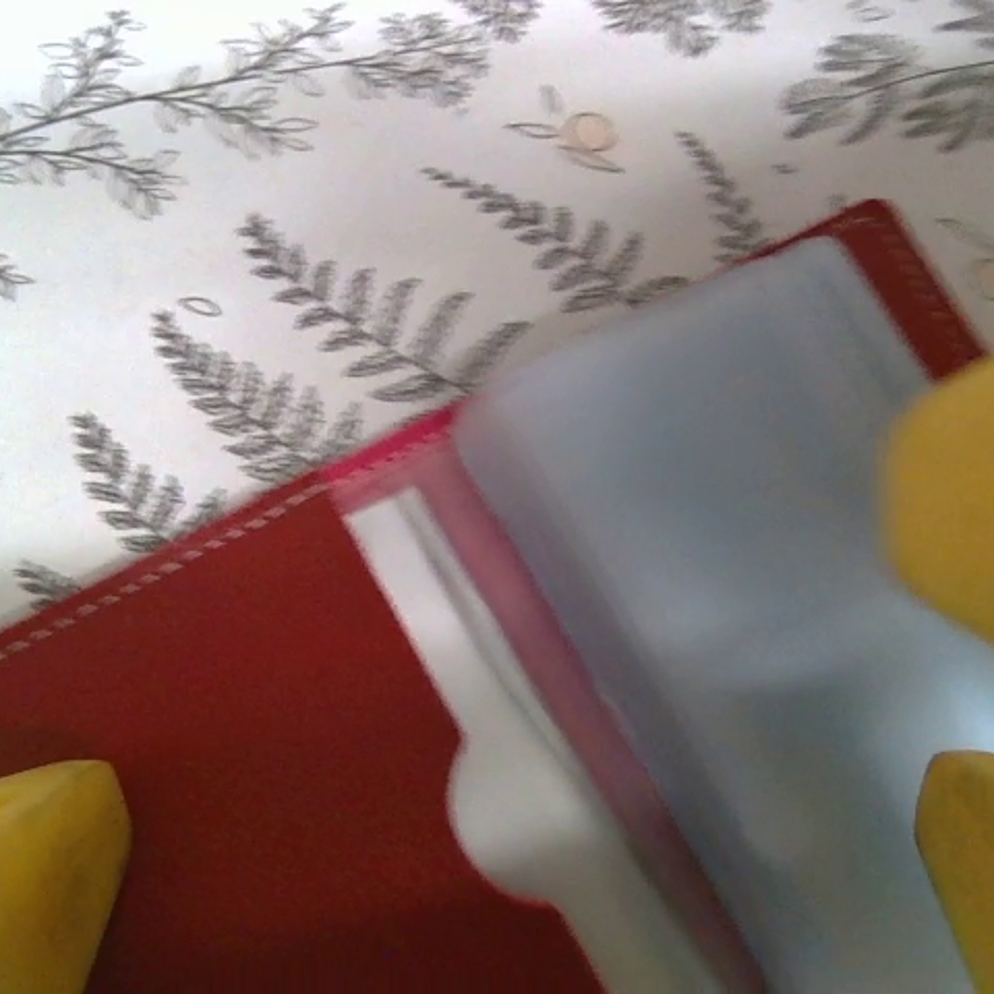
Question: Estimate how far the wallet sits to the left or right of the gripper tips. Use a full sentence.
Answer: For the fingers to line up with the wallet, the hand should shift 1.4 inches to the left.

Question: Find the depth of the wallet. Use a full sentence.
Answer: The estimated depth of the wallet from the camera is 4.0 inches.

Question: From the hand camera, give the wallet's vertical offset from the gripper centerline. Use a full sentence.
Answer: In the tool frame, the up-or-down offset from the tool line to the wallet is 0.2 inches up.

